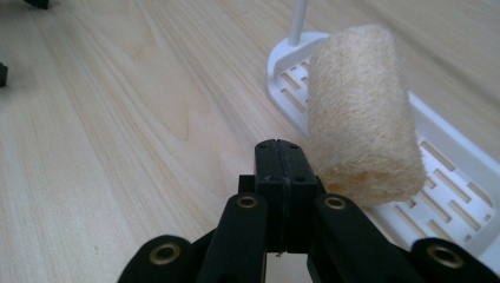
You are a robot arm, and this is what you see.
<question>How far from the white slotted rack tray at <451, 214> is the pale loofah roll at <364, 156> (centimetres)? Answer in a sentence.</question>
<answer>Measured point to point, the pale loofah roll at <364, 156> and the white slotted rack tray at <451, 214> are 7.6 cm apart.</answer>
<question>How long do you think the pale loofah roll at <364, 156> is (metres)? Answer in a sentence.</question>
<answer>The estimated length of the pale loofah roll at <364, 156> is 0.087 m.</answer>
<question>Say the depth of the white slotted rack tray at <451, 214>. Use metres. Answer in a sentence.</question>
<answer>The estimated depth of the white slotted rack tray at <451, 214> from the camera is 0.135 m.</answer>
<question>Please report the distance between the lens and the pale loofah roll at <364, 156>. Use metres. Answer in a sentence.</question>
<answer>Measured from the camera, the pale loofah roll at <364, 156> is 0.103 m away.</answer>
